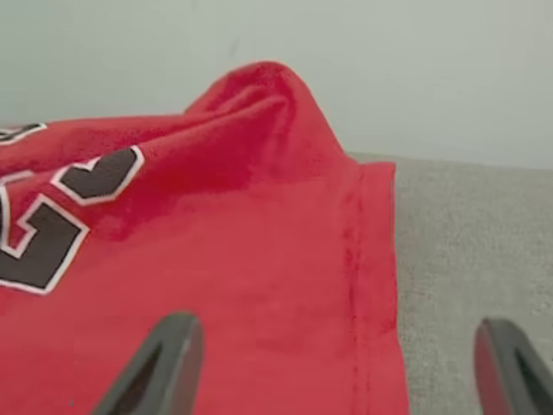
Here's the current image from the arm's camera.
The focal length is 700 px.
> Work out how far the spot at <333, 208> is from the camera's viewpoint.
Maybe 31.0cm.
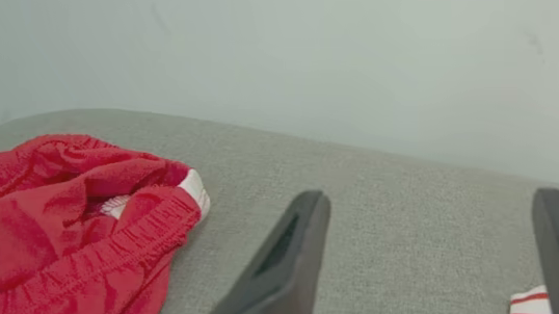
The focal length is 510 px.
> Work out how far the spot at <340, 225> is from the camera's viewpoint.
Maybe 31.7cm.
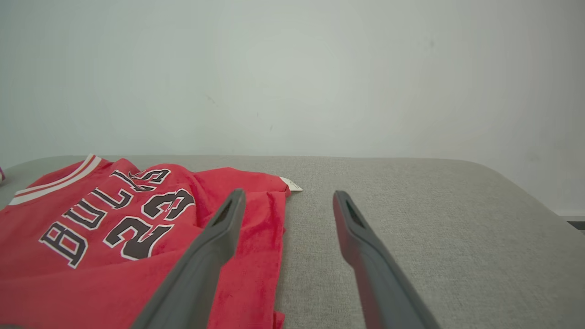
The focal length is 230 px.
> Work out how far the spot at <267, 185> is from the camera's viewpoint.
Maybe 27.1cm.
